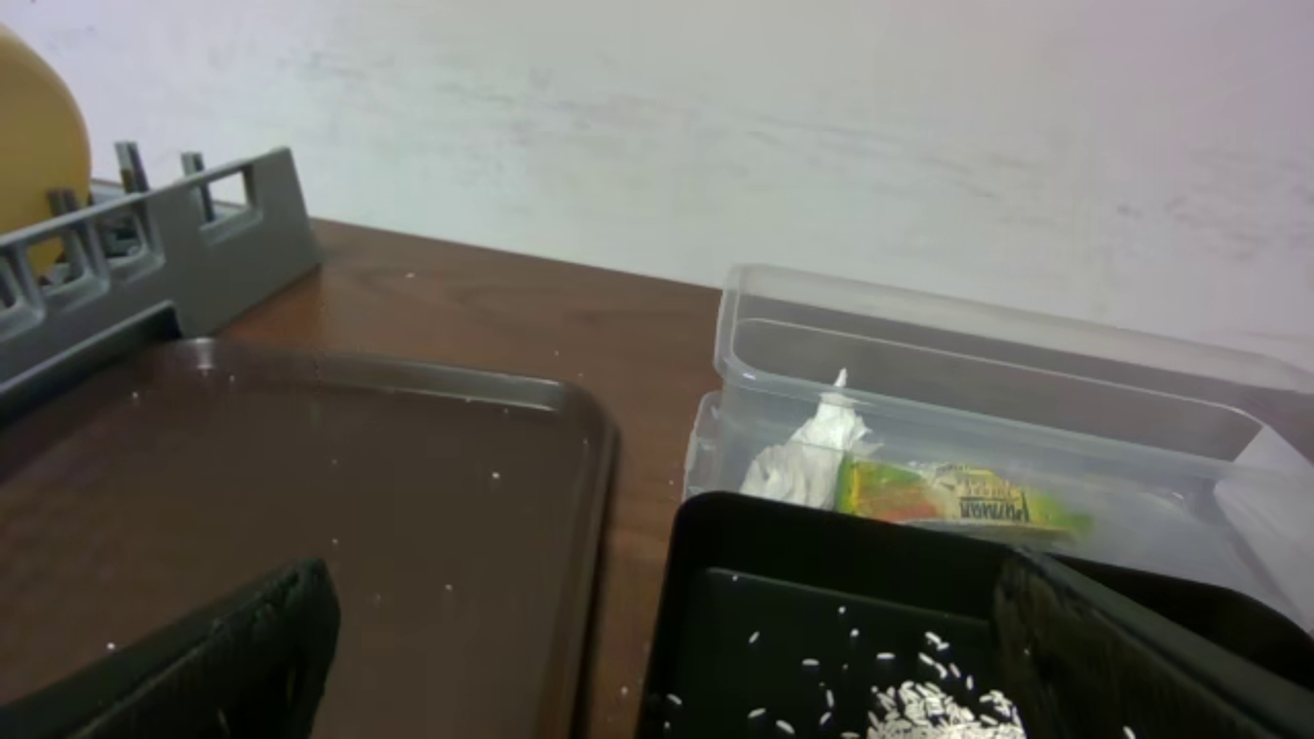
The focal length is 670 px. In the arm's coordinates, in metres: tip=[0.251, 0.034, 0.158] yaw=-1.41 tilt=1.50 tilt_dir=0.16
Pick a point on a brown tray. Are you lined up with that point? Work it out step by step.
Brown tray: pixel (230, 460)
Spot straight below the gripper: below the image
Offset right in the image ≈ -0.208 m
Offset up in the image ≈ 0.209 m
Image right, in the arm's axes = (cos(yaw), sin(yaw)) = (cos(-1.41), sin(-1.41)) = (0.160, -0.987)
Image up, in the arm's axes = (-sin(yaw), cos(yaw)) = (0.987, 0.160)
Move = offset right * image right + offset up * image up = -0.208 * (0.160, -0.987) + 0.209 * (0.987, 0.160) = (0.173, 0.239) m
Target = tip + move = (0.251, 0.034) + (0.173, 0.239) = (0.424, 0.273) m
Distance to move = sqrt(0.173^2 + 0.239^2) = 0.295 m
Lined up (within 0.02 m)? 0.295 >= 0.02, so no
